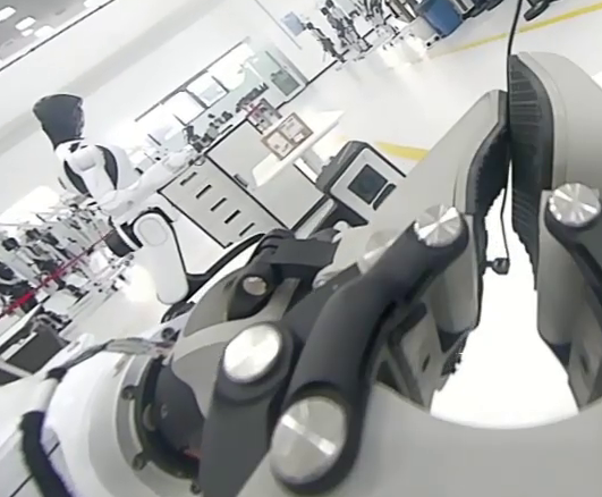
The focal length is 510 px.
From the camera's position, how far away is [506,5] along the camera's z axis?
4.31m

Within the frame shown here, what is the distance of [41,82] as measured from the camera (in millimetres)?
7161

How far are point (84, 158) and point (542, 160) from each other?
2975mm

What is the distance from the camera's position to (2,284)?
5.98 meters

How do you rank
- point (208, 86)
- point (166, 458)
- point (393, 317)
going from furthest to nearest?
1. point (208, 86)
2. point (166, 458)
3. point (393, 317)

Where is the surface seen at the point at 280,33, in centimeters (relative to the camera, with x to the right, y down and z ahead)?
(-39.2, -285.8, 706.2)

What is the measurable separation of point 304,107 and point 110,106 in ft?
7.37

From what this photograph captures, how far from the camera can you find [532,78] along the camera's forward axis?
110 millimetres

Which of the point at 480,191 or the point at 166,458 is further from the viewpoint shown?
the point at 166,458

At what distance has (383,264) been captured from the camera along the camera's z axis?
96 mm

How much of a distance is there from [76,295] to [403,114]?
13.895 feet

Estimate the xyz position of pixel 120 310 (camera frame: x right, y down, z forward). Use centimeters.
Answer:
(-160.2, 46.5, 654.0)

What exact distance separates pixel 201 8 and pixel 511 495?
26.036ft

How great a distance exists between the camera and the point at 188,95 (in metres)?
7.14

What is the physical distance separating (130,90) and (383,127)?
4.05 metres

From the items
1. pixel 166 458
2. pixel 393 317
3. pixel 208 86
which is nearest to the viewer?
pixel 393 317

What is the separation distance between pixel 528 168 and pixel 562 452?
64 mm

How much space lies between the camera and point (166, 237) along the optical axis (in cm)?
244.0

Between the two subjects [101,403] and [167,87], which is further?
[167,87]

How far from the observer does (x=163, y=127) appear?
279.63 inches

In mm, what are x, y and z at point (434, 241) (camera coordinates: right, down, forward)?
(23, 0, 96)

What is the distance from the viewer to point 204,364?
26.7 centimetres

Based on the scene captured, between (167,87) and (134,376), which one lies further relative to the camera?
(167,87)
